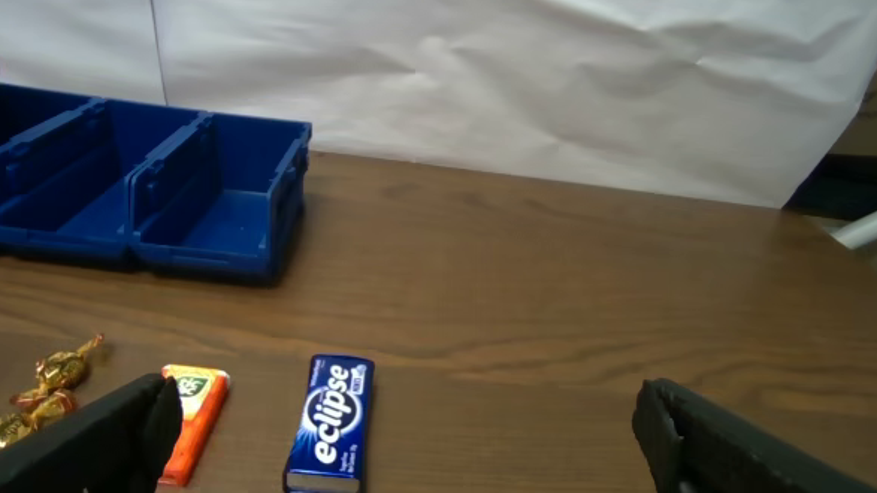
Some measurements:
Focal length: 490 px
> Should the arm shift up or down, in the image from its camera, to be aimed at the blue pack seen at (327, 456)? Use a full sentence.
Going by the hand-eye camera, the hand must shift toward the blue pack seen at (327, 456) down.
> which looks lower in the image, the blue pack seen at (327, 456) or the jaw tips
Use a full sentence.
The blue pack seen at (327, 456) is lower in the image.
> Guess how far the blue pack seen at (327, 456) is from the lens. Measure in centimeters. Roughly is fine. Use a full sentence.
The depth of the blue pack seen at (327, 456) is 24 centimetres.
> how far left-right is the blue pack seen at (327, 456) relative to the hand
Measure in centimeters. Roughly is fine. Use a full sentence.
I need to move sideways to line up with the blue pack seen at (327, 456), and the move is 4 centimetres left.
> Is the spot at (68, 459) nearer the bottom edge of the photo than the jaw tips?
Yes.
